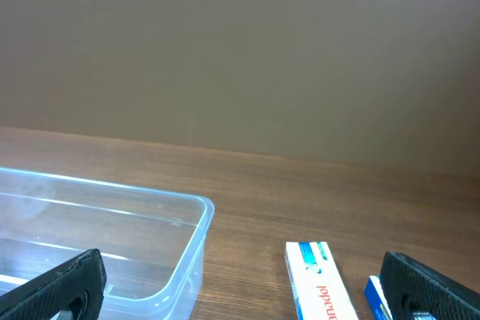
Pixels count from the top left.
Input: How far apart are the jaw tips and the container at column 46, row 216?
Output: roughly 33.2cm
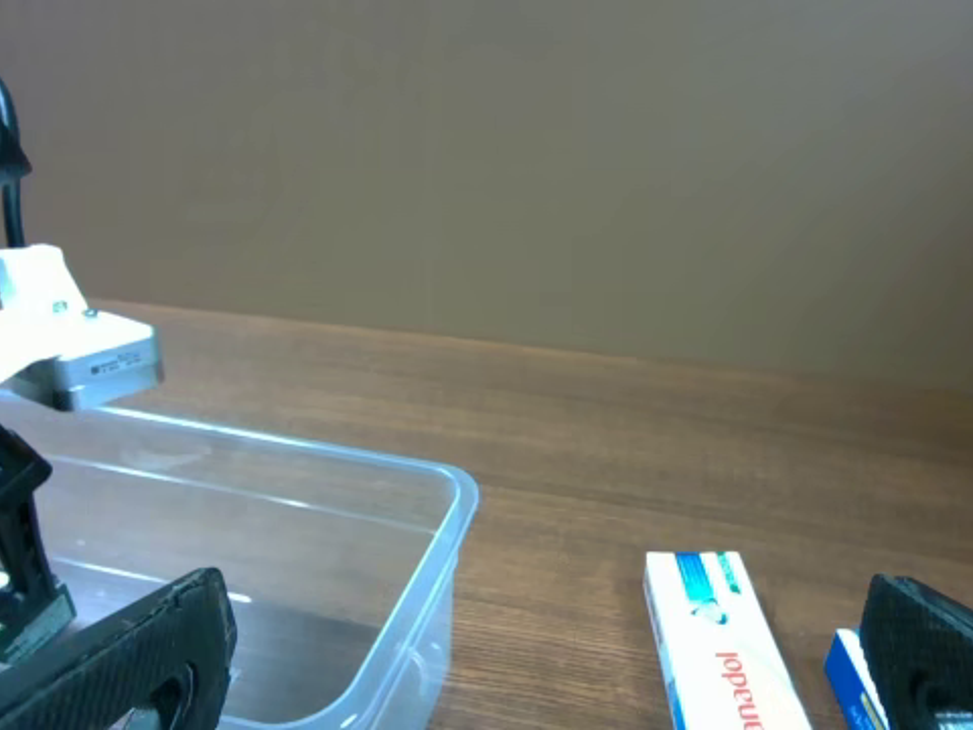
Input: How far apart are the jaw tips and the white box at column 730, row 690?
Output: roughly 22.3cm
